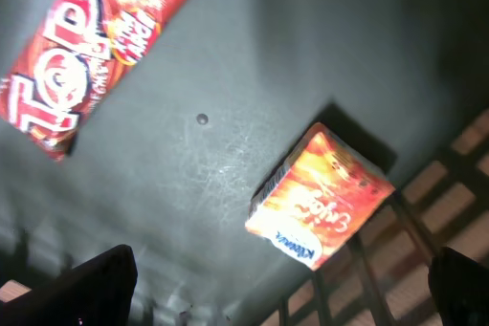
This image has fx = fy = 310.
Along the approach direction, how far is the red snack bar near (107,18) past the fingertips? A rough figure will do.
9 cm.

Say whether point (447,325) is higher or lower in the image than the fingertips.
Lower.

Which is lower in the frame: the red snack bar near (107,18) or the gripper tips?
The gripper tips.

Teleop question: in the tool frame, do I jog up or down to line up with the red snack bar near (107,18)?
Up.

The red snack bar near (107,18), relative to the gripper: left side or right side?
Left.

